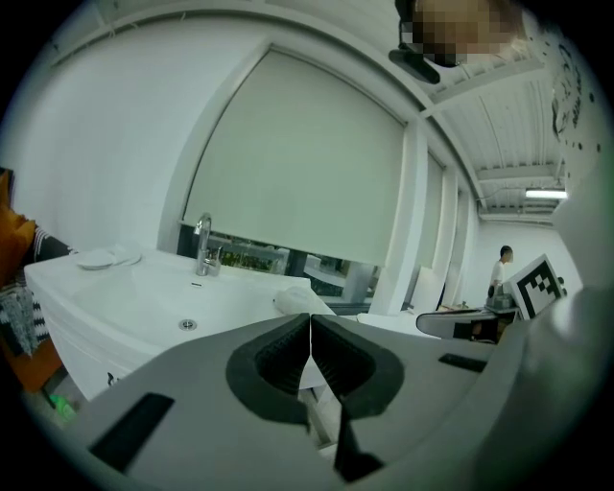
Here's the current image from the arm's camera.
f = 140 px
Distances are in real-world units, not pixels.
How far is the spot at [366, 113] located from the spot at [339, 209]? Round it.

The distance is about 38 inches.

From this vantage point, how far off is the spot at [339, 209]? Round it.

Roughly 38 inches.

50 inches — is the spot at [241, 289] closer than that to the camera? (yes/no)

Yes.

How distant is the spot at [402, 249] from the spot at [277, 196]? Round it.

Estimated: 42 inches.

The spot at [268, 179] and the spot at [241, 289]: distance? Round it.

It's about 24 inches.

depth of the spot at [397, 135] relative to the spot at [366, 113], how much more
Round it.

The spot at [397, 135] is farther by 6 inches.

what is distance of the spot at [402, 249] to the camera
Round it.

Approximately 43 inches.

